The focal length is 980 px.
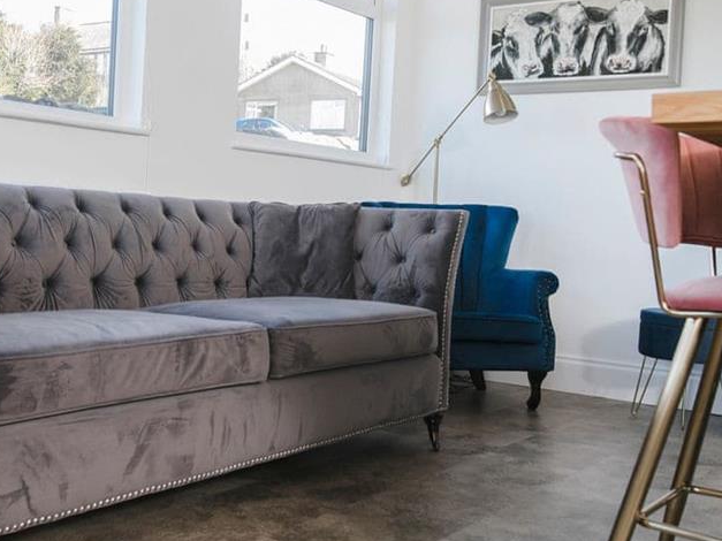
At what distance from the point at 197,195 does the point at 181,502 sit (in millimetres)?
1719

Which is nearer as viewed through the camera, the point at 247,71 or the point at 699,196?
the point at 699,196

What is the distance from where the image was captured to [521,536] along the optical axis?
234 centimetres

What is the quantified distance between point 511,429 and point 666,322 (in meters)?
0.81

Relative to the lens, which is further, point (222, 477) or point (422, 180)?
point (422, 180)

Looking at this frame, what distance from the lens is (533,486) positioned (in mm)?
2849

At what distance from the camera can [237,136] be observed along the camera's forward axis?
13.8ft

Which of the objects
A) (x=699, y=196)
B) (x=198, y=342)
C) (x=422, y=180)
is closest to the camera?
(x=699, y=196)

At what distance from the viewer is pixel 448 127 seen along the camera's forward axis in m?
5.04

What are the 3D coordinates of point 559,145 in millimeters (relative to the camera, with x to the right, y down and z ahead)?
(966, -612, 4858)

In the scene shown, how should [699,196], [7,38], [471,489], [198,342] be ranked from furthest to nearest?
1. [7,38]
2. [471,489]
3. [198,342]
4. [699,196]

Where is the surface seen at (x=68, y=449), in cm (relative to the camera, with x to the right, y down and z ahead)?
(-60, 37, 200)

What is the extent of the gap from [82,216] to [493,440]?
162 centimetres

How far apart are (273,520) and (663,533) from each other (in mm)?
1001

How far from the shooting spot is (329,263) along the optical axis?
11.3ft

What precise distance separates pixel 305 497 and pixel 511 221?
6.92 feet

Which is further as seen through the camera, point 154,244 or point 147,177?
point 147,177

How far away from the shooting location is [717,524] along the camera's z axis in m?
2.54

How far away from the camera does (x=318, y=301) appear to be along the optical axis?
10.4 feet

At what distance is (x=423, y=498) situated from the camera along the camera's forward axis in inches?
104

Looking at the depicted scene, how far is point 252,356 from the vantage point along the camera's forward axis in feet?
8.12

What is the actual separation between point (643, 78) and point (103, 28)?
250cm

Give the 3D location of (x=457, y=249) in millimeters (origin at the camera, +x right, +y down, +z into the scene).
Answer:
(317, -70, 3251)
